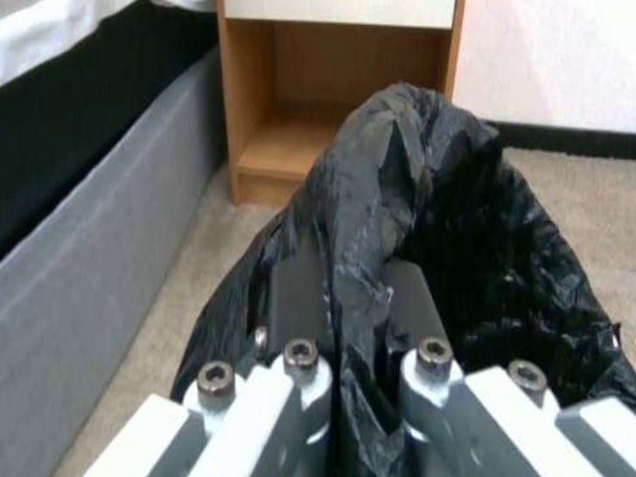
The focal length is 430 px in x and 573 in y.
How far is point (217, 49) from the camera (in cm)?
92.1
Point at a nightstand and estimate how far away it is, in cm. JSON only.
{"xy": [308, 51], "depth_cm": 104.1}
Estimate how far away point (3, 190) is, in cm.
42.0
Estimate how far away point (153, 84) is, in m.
0.698
